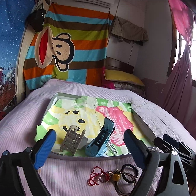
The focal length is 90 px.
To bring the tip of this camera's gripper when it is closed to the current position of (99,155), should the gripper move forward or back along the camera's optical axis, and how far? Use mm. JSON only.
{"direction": "forward", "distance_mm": 42}

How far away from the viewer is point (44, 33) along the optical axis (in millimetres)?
978

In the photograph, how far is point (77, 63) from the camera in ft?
4.597

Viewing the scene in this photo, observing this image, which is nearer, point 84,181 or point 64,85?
point 84,181

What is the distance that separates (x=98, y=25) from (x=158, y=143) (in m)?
1.912

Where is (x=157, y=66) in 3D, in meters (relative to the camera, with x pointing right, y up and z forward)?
(0.984, 0.543, 1.255)

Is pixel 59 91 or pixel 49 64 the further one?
pixel 49 64

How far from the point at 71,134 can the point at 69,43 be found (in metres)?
1.571

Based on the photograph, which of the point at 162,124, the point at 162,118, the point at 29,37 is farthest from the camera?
the point at 29,37

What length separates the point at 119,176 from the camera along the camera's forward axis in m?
0.141

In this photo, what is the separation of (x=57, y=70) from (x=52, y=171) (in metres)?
1.285

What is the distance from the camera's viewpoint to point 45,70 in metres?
1.053

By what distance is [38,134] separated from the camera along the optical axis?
13.5cm

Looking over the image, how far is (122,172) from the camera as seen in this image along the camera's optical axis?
0.500 ft

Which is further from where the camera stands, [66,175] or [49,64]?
[49,64]

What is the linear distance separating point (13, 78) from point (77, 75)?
3.117 ft

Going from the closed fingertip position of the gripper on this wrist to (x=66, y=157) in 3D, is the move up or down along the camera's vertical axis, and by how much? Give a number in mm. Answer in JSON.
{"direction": "down", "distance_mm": 61}

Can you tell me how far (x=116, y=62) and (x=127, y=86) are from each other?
646mm

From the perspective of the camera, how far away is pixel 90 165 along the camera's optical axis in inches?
6.29

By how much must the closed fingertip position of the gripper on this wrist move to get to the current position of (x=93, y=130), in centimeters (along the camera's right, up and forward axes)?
(-0.2, -5.0, 13.0)

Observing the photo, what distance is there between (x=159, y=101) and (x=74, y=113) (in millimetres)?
1265

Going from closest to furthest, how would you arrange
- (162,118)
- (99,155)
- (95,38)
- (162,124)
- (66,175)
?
1. (66,175)
2. (99,155)
3. (162,124)
4. (162,118)
5. (95,38)

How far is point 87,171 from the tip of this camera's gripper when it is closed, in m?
0.106

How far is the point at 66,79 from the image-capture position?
1.287 meters

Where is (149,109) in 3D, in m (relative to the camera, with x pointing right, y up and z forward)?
(0.308, -0.062, 0.494)

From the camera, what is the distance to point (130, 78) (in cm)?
134.8

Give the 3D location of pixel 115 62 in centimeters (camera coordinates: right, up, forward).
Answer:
(34.9, 69.0, 170.2)
